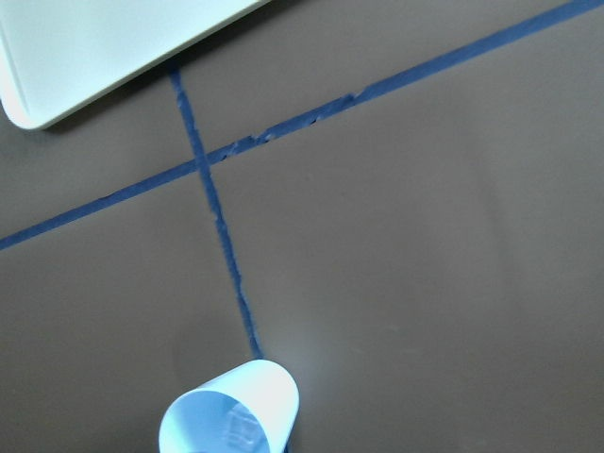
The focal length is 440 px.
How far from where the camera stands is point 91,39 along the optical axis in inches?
14.70

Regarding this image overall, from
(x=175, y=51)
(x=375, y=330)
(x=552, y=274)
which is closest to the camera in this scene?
(x=552, y=274)

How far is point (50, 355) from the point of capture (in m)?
0.40

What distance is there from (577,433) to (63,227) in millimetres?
430

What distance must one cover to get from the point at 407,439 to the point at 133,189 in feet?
0.96

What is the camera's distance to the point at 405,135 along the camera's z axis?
1.002 feet

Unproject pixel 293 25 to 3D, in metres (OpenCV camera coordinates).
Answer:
(-0.007, -0.148, 0.324)

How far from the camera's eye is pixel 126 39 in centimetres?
36.3

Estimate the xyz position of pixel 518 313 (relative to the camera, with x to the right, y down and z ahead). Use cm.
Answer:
(14.3, 5.9, 29.0)

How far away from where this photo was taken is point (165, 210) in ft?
1.19

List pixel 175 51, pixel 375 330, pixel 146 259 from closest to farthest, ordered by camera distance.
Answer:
1. pixel 375 330
2. pixel 175 51
3. pixel 146 259

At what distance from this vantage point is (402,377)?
0.31 meters

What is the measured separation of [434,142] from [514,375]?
0.545ft

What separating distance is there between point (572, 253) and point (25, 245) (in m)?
0.45

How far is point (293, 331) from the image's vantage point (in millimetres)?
335

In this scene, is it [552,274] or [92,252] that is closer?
[552,274]

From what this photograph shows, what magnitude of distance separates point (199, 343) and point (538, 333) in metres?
0.25

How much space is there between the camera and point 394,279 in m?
0.31

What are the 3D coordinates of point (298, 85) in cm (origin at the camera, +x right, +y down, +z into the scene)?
(-0.3, -10.4, 32.5)

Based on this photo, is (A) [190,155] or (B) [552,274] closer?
(B) [552,274]

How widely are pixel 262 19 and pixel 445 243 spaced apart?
215 mm

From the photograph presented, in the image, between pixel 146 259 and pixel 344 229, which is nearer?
pixel 344 229

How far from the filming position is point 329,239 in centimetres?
32.4
